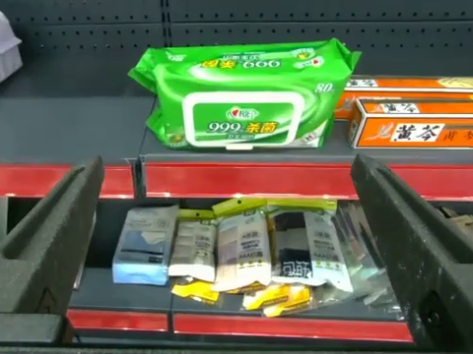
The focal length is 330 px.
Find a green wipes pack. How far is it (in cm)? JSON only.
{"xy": [248, 96], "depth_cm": 30.0}
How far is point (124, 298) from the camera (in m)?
0.685
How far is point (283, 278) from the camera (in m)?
0.606
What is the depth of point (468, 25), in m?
0.526
